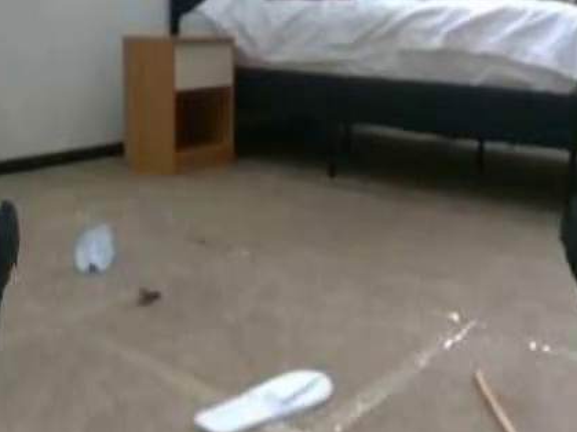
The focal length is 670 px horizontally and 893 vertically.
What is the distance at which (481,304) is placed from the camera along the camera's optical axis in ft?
5.240

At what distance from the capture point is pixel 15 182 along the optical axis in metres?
2.574

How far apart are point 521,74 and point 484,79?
0.427ft

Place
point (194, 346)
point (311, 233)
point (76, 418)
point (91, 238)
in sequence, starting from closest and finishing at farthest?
point (76, 418) < point (194, 346) < point (91, 238) < point (311, 233)

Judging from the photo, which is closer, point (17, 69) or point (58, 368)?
point (58, 368)

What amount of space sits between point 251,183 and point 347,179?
422 mm

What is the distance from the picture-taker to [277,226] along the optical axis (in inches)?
84.42

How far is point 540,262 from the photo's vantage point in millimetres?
1892

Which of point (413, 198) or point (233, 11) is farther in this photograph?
point (233, 11)

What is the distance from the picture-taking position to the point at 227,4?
309.6cm

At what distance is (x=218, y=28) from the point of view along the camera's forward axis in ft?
10.182

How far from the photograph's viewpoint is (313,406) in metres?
1.138

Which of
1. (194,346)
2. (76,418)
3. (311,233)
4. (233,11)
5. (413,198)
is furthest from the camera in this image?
(233,11)

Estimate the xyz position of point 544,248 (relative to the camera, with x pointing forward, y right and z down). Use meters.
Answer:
(2.027, 0.750, 0.072)

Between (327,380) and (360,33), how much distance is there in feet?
5.589

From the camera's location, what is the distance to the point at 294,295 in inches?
63.32

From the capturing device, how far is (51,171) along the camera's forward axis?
2.752m

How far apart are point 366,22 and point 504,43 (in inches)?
22.44

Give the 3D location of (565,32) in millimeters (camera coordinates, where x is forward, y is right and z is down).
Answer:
(2252, 896, -449)

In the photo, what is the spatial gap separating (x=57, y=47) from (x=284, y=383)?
205.2 centimetres

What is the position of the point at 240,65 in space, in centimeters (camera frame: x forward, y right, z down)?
(307.5, -22.7, -52.0)

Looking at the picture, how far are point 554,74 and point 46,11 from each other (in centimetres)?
198.3

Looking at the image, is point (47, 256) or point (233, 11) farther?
point (233, 11)
